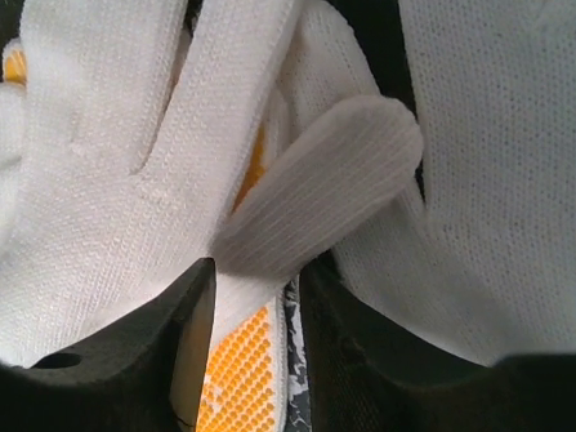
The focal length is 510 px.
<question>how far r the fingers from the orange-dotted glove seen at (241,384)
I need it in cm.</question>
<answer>5.7</answer>
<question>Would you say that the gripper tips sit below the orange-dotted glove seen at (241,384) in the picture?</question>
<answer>no</answer>
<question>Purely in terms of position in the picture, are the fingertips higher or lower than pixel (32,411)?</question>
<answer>higher</answer>
